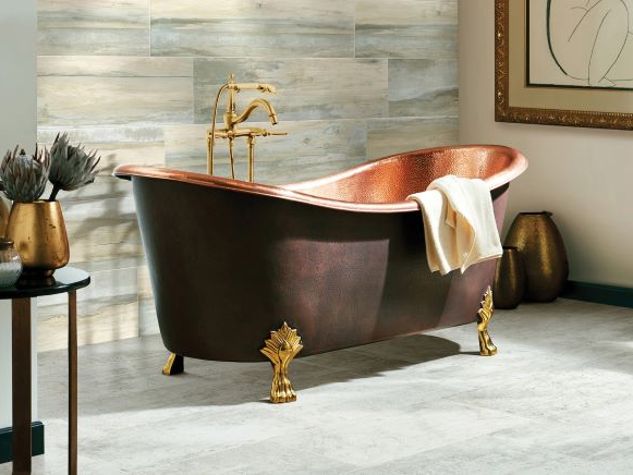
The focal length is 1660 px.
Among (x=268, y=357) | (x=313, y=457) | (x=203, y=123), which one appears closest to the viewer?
(x=313, y=457)

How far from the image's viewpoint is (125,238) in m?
6.87

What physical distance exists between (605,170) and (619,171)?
102mm

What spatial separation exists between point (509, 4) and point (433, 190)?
8.49 feet

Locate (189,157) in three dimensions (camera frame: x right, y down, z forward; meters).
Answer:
(-0.54, -0.34, 7.08)

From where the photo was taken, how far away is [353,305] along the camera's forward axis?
5697 millimetres

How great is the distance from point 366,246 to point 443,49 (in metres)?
3.04

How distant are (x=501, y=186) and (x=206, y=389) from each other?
142cm

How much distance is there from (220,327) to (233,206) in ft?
1.43

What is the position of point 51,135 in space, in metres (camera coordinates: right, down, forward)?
(-1.04, -0.40, 6.51)

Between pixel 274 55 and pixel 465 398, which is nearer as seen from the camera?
pixel 465 398

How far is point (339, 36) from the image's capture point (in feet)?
25.5

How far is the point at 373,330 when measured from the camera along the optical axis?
19.1 ft

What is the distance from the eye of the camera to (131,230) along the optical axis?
689 centimetres

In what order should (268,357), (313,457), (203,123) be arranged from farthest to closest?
(203,123) > (268,357) > (313,457)

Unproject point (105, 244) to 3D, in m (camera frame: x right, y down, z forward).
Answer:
(-0.86, 0.03, 6.78)

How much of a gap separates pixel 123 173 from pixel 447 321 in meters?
1.45

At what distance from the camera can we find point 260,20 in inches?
288

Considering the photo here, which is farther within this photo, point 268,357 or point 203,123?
point 203,123

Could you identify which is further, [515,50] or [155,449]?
[515,50]

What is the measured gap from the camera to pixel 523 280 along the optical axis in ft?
25.5

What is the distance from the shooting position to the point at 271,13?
7.38 m

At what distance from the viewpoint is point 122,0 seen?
6.72 m
